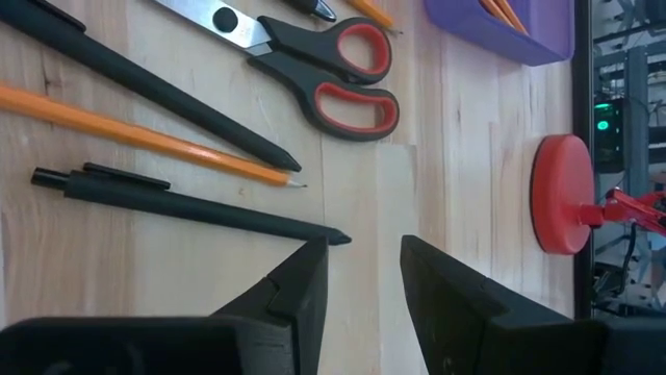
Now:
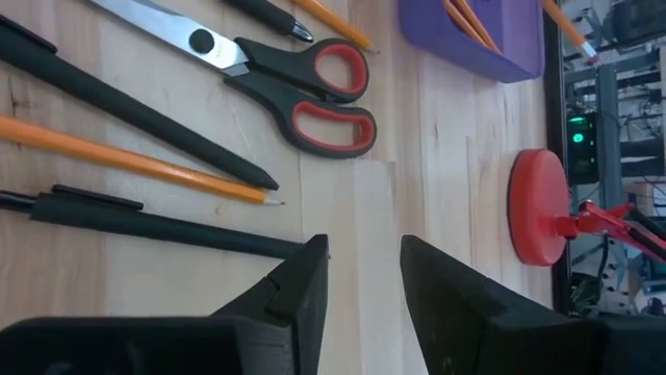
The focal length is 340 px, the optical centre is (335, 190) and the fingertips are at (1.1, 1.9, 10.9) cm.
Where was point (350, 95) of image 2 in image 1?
[372, 76]
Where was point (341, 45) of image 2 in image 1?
[364, 24]
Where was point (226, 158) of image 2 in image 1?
[249, 139]
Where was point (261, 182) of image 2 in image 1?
[284, 164]
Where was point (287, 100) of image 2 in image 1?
[310, 81]
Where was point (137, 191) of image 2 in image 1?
[164, 170]
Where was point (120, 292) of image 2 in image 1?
[146, 272]
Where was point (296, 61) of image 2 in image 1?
[318, 41]
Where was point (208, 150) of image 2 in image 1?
[232, 131]
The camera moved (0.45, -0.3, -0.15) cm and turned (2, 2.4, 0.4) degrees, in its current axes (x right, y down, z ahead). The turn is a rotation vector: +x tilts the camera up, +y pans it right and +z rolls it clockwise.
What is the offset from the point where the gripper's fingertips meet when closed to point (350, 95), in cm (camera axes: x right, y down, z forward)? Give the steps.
In image 1: (372, 76)
Lens distortion: small
Corrected for the turn = (372, 76) rotated by (-2, -2.4, -0.4) degrees = (357, 89)
Shift in x = 357 − 350 = 7 px, too small to triangulate
Estimated depth ≈ 21.0 cm
Right of the camera = (x − centre x) × depth ÷ focal length = (350 − 335) × 21.0 ÷ 340 = 0.9 cm
Down from the camera = (y − centre y) × depth ÷ focal length = (95 − 190) × 21.0 ÷ 340 = -5.9 cm
Offset = (right, down, depth) − fingertips = (0.9, -5.9, 21.0) − (1.1, 1.9, 10.9) = (-0.2, -7.8, 10.1) cm
Is that point where the fingertips would close? no
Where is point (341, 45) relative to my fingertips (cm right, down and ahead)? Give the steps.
In image 1: (364, 24)
Lens distortion: small
Corrected for the turn = (364, 24) rotated by (-2, -2.4, -0.4) degrees = (348, 39)
Shift in x = 348 − 341 = 7 px, too small to triangulate
Estimated depth ≈ 20.7 cm
Right of the camera = (x − centre x) × depth ÷ focal length = (341 − 335) × 20.7 ÷ 340 = 0.4 cm
Down from the camera = (y − centre y) × depth ÷ focal length = (45 − 190) × 20.7 ÷ 340 = -8.8 cm
Offset = (right, down, depth) − fingertips = (0.4, -8.8, 20.7) − (1.1, 1.9, 10.9) = (-0.7, -10.7, 9.8) cm
Is that point where the fingertips would close? no
